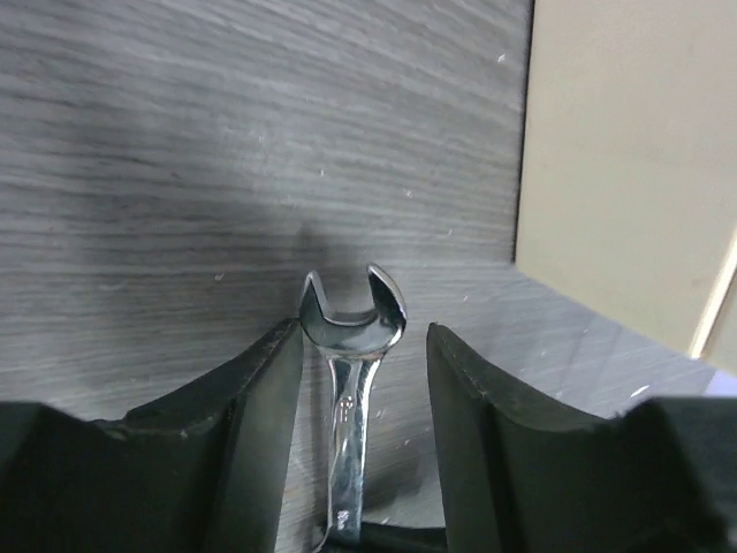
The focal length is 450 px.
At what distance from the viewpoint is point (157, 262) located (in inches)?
4.58

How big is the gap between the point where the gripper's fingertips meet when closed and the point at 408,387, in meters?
0.07

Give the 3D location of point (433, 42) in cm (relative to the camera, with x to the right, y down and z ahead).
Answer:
(2.0, -7.2, 13.7)

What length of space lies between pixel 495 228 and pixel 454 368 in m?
0.10

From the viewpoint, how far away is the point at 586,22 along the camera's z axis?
0.14 meters

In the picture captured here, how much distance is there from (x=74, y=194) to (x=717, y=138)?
0.17 m

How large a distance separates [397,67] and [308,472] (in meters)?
0.16

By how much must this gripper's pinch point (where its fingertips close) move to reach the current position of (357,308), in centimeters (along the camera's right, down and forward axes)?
(-0.2, -0.6, 1.5)

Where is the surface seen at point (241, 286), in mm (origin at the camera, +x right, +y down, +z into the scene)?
(-38, 2, 134)

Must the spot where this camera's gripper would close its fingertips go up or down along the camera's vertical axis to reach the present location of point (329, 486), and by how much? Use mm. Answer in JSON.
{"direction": "down", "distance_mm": 69}

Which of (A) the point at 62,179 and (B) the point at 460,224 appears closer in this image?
(A) the point at 62,179

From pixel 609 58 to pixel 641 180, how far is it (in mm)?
40

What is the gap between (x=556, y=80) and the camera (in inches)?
6.13

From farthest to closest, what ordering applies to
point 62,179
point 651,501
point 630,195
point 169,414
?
1. point 630,195
2. point 62,179
3. point 169,414
4. point 651,501

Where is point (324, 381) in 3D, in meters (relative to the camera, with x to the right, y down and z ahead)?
(-0.017, 0.039, 0.171)

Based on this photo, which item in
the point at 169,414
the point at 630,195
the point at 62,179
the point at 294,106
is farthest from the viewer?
the point at 630,195

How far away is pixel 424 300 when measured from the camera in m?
0.18

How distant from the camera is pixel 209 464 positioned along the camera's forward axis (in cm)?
6.8

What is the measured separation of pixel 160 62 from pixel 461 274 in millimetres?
135

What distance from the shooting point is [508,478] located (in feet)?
0.22

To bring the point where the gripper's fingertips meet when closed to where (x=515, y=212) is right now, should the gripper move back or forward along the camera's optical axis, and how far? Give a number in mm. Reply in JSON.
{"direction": "forward", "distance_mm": 47}

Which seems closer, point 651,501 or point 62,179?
point 651,501

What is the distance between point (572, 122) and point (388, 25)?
7.4 cm

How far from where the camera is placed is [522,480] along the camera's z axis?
0.06 m

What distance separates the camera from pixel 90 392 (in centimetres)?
12.0

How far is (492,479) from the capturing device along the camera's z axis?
0.249 ft

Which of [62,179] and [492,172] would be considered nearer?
[62,179]
